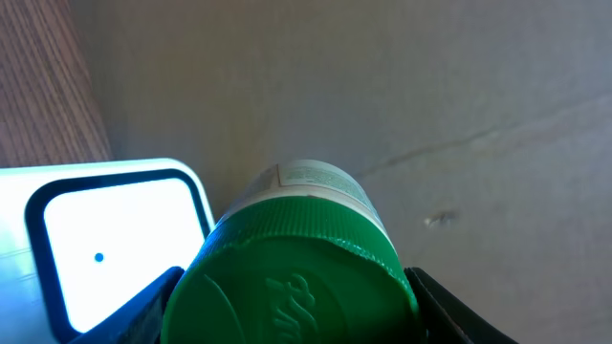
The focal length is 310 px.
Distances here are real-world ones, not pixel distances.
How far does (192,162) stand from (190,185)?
0.073 meters

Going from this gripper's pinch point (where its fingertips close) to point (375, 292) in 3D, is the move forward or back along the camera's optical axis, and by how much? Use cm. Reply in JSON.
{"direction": "back", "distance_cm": 2.5}

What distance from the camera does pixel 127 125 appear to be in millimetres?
268

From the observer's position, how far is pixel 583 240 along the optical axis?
0.605 feet

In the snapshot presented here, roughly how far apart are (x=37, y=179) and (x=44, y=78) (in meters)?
0.137

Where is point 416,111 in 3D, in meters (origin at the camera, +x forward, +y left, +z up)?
(0.211, -0.077, 0.041)

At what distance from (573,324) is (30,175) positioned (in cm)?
29.3

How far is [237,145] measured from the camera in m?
0.245

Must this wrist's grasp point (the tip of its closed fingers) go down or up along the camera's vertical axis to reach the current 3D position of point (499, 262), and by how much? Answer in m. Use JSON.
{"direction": "down", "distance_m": 0.024}

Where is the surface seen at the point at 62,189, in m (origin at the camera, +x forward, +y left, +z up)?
(0.130, 0.102, -0.008)

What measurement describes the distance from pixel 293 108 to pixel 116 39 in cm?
18.1

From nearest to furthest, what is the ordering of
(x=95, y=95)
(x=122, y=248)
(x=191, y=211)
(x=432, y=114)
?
(x=122, y=248) → (x=191, y=211) → (x=432, y=114) → (x=95, y=95)

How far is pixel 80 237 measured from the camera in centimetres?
13.1

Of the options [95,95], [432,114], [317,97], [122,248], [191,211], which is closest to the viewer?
[122,248]

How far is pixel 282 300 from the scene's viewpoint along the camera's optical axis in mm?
69

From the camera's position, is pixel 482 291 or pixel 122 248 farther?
pixel 482 291

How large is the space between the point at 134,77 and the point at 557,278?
1.141 ft

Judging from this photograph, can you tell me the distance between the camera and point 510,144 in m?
0.196

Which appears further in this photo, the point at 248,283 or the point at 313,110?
the point at 313,110

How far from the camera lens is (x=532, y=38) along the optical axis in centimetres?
19.3

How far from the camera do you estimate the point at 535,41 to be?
193mm

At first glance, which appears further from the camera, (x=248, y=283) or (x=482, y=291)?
(x=482, y=291)

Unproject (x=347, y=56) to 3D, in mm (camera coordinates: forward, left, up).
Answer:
(224, -32, 83)

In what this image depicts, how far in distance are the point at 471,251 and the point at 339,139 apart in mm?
115

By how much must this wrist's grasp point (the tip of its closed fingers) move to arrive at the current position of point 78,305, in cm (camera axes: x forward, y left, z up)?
(2.8, 9.0, -1.9)

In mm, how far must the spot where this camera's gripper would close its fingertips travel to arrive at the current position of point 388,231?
134

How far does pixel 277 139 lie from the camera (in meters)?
0.237
